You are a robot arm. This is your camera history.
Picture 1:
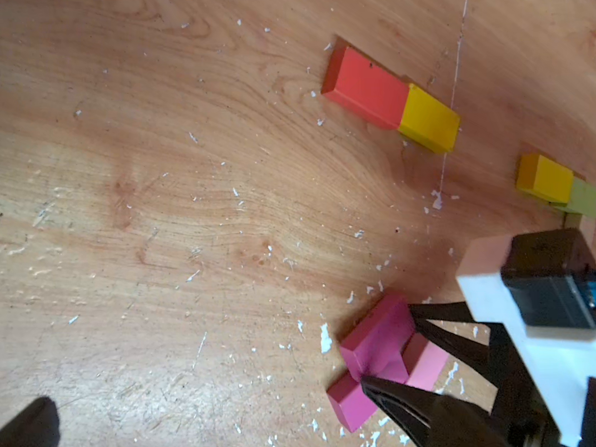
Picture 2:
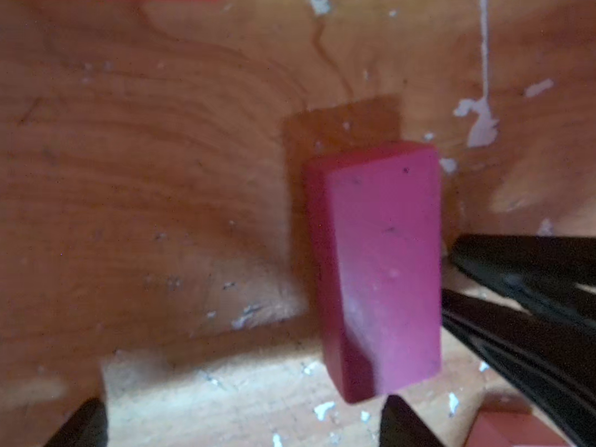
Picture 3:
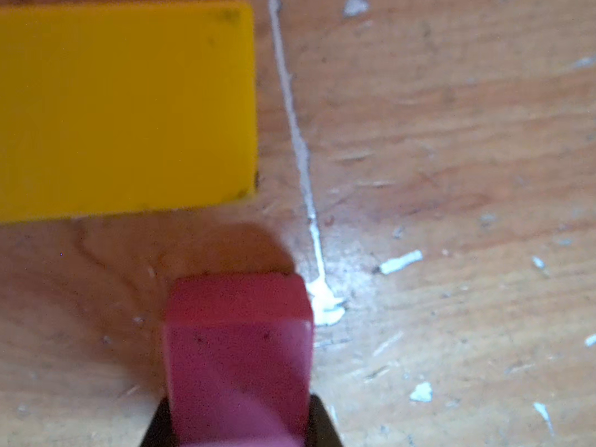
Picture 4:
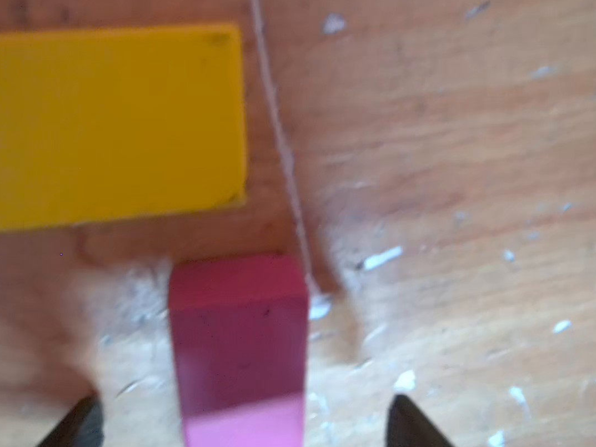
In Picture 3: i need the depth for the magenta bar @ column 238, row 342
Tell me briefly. Roughly 6.8 centimeters.
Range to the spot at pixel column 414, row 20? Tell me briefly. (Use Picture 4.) Somewhere near 7.4 centimeters.
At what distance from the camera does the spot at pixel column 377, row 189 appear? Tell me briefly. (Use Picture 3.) It's 7.9 centimeters away.
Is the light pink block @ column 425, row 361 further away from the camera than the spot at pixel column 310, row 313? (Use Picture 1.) yes
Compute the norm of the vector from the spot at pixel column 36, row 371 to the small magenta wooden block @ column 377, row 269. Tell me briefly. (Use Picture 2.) I'd say 8.4 centimeters.
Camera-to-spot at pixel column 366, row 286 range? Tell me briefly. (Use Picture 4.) Looks like 9.8 centimeters.
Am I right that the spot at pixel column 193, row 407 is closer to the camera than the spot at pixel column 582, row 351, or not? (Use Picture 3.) yes
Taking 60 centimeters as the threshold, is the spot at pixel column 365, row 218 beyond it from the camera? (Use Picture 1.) no
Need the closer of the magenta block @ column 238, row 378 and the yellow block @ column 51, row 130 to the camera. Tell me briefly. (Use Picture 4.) Closer: the yellow block
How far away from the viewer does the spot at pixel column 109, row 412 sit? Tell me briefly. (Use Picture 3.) Close to 8.7 centimeters.
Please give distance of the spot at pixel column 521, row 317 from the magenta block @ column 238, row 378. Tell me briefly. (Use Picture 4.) About 8.6 centimeters, straight-line.
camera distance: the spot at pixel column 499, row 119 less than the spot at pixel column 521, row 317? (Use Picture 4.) yes
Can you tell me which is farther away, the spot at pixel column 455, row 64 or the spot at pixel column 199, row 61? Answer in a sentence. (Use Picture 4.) The more distant is the spot at pixel column 455, row 64.
